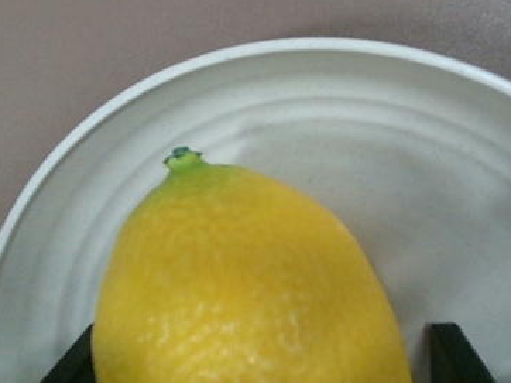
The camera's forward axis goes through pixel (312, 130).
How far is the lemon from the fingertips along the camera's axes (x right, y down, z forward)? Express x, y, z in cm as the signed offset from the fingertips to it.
[0.0, -2.3, -7.0]
